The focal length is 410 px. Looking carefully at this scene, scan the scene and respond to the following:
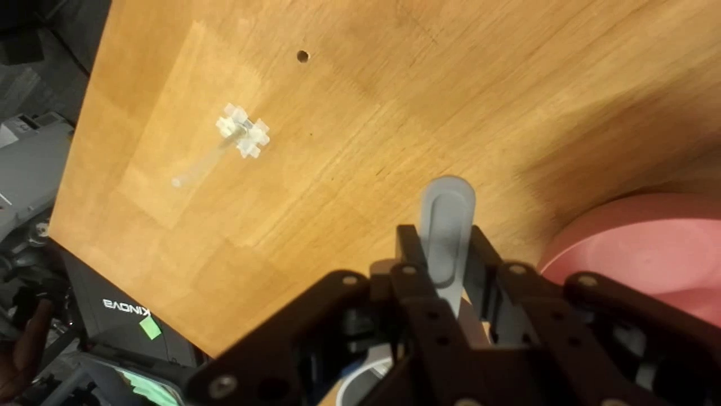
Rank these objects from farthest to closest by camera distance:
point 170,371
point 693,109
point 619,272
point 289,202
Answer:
point 170,371 > point 289,202 > point 619,272 > point 693,109

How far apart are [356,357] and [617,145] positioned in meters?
0.249

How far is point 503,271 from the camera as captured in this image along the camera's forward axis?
0.418 feet

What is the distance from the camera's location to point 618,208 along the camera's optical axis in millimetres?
269

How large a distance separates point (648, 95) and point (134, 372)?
1.927 meters

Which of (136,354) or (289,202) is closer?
(289,202)

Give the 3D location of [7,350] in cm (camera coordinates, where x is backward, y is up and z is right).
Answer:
(-194.6, -68.2, -166.8)

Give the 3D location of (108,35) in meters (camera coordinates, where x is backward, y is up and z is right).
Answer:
(-0.367, 0.150, -0.225)

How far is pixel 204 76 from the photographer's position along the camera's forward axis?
358 millimetres

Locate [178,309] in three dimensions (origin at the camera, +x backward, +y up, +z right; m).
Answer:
(-0.615, -0.155, -0.273)

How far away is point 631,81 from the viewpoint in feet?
0.836

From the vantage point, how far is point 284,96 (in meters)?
0.344

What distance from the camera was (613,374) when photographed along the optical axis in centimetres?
7.6

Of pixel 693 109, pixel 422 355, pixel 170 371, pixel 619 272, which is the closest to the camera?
pixel 422 355

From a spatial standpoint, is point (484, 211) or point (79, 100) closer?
point (484, 211)

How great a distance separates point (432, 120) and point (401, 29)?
6.9 cm

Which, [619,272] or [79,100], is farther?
[79,100]

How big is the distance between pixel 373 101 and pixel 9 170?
1.587m

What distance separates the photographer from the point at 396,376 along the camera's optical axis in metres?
0.087

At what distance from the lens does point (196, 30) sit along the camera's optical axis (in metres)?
0.335

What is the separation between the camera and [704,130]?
0.257 metres

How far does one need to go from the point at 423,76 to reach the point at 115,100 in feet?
1.024

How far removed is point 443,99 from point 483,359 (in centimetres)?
23.9
